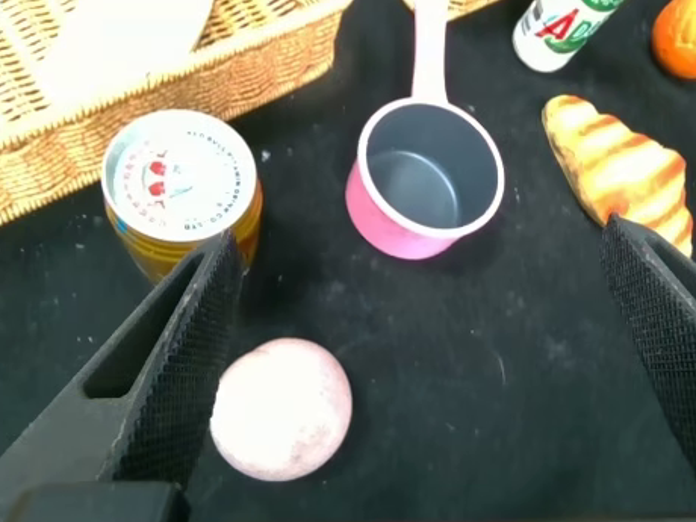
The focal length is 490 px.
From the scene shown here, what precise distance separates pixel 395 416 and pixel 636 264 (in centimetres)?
20.3

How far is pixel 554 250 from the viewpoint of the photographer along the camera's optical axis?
339mm

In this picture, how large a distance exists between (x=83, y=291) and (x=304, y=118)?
0.550 ft

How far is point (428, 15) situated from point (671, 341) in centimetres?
26.5

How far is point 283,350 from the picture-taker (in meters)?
0.238

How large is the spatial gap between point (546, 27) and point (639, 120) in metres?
0.122

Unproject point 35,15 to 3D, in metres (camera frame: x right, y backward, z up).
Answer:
(-0.183, -0.297, 0.145)

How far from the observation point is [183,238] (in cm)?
19.8

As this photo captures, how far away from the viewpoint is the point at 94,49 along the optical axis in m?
0.268

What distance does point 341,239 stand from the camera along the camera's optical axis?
307 mm

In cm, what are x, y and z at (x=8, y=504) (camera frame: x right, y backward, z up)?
(-4.3, -6.5, -3.1)

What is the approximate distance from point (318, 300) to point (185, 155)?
0.118 m

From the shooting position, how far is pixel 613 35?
0.421m

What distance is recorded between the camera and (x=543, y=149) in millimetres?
364

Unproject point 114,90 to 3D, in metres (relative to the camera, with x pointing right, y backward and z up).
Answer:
(-0.108, -0.232, 0.079)

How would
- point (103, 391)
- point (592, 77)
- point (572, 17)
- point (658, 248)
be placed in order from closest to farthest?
point (103, 391), point (658, 248), point (572, 17), point (592, 77)

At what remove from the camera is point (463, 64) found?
1.218 ft

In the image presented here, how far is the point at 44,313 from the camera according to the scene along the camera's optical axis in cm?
25.9

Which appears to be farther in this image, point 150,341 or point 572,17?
point 572,17

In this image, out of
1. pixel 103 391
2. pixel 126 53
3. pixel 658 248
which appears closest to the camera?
pixel 103 391

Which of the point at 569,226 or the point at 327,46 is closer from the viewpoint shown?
the point at 327,46

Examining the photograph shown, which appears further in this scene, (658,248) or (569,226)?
(569,226)

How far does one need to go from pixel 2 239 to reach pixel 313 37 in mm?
205
